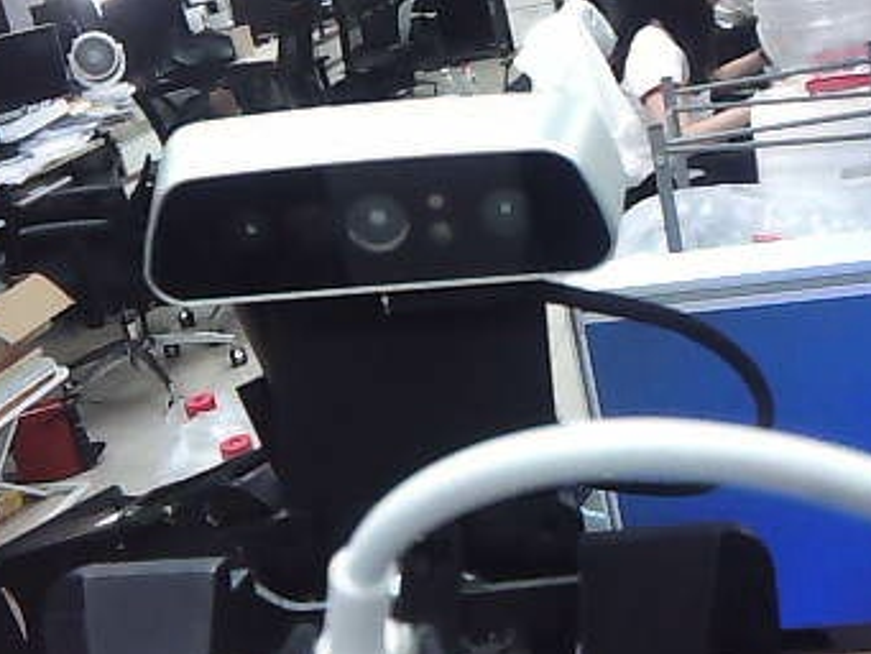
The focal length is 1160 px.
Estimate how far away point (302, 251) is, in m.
0.19
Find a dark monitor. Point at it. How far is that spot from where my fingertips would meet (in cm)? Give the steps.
Where the fingertips would meet: at (360, 647), depth ≈ 9.6 cm
Dark monitor: at (14, 70), depth ≈ 417.8 cm
Forward = object depth − fingertip depth = 417.8 − 9.6 = 408.2 cm
Right of the fingertips ≈ -162.4 cm
Down from the fingertips ≈ -48.6 cm
Distance = √(forward² + right² + down²) = √(408.2² + (-162.4)² + (-48.6)²) = 442.0 cm
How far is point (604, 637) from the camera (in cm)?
16.7
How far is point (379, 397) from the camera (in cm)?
20.2
